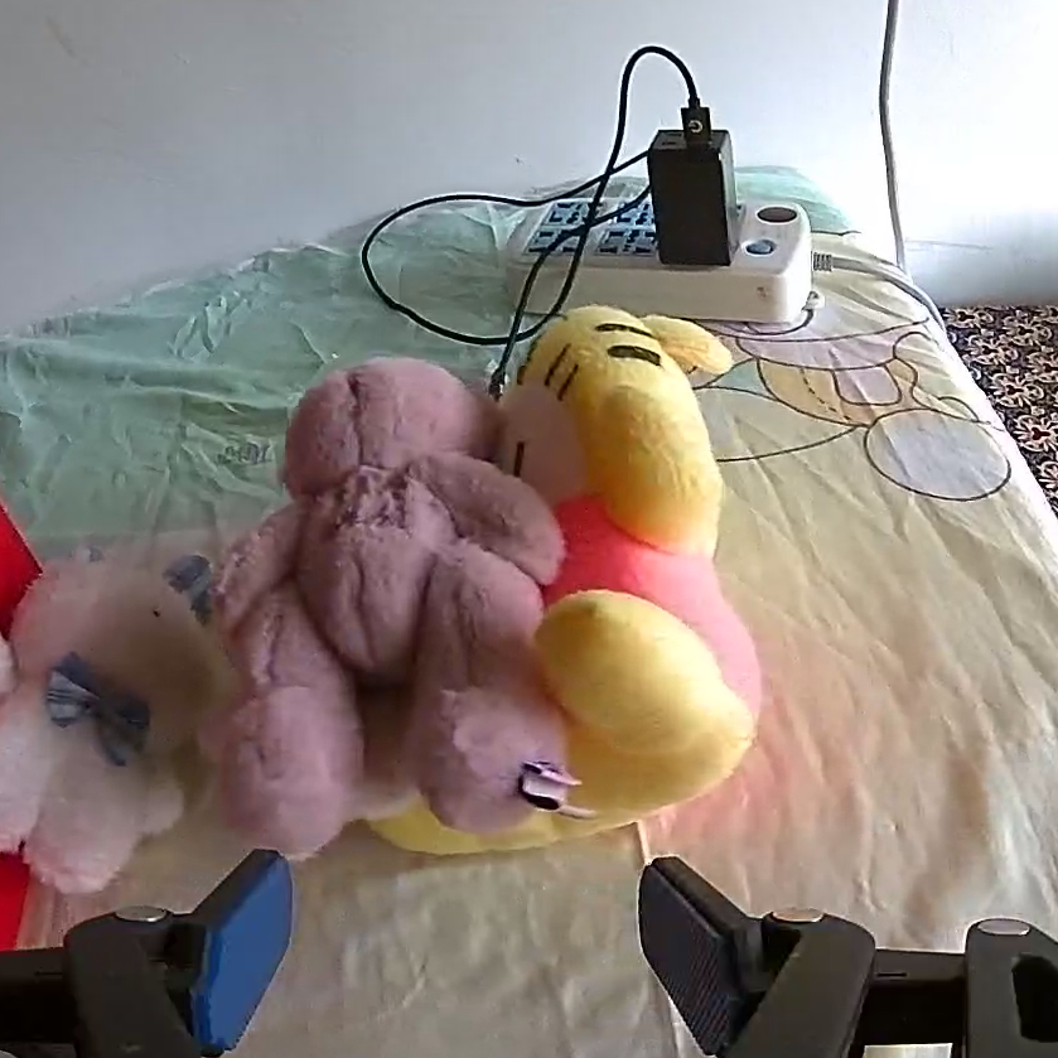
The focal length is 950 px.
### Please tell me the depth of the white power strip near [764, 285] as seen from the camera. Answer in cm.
Its depth is about 43.4 centimeters.

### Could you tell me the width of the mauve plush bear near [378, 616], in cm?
9.1 centimeters or so.

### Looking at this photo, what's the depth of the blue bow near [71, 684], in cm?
Around 29.8 centimeters.

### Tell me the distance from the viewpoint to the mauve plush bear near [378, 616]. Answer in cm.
Roughly 24.2 centimeters.

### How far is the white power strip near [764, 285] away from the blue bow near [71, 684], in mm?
~368 millimeters

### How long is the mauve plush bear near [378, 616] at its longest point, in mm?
Around 129 millimeters long.

